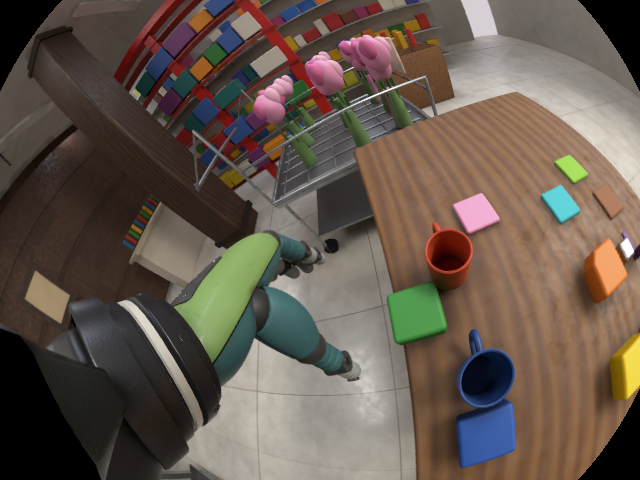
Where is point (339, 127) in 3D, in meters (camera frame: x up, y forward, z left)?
(0.773, 1.316, -0.134)

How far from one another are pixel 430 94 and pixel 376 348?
1.288 meters

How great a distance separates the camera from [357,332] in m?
1.166

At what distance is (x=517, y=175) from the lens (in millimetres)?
340

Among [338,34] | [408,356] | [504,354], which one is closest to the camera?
[504,354]

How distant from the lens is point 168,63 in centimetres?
128.6

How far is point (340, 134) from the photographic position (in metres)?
1.247

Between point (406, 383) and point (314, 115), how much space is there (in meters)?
3.747

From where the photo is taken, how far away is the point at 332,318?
130.4 cm

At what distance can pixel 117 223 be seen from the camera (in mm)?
2394

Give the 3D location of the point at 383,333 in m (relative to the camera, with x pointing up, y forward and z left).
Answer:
(-0.527, 1.082, -0.358)

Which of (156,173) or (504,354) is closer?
(504,354)

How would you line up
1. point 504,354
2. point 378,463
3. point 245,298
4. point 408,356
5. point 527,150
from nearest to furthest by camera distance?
point 245,298
point 504,354
point 408,356
point 527,150
point 378,463

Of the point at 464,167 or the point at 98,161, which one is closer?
the point at 464,167

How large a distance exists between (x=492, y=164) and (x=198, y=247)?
3510 millimetres

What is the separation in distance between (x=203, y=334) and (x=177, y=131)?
456.8 cm

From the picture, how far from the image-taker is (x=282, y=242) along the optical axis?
14.8 cm

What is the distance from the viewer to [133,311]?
0.047m

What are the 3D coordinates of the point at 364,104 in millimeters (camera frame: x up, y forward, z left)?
(1019, 1351, -335)

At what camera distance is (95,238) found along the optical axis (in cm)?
196.1

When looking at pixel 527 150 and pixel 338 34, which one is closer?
pixel 527 150

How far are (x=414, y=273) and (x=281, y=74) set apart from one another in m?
3.536

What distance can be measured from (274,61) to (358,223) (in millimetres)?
1792
